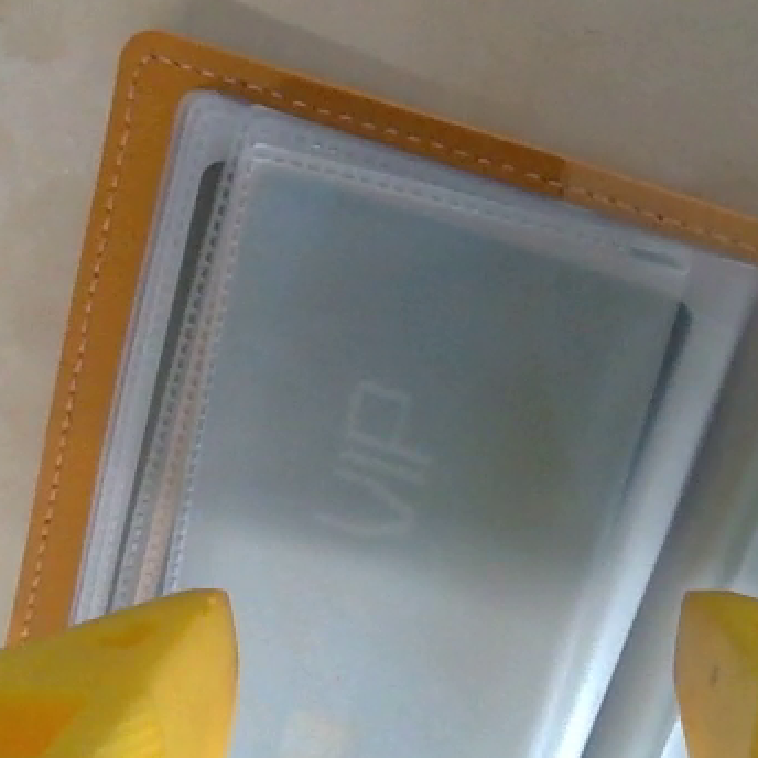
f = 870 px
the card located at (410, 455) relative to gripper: Left: 0.6 centimeters, up: 0.8 centimeters, forward: 2.1 centimeters.
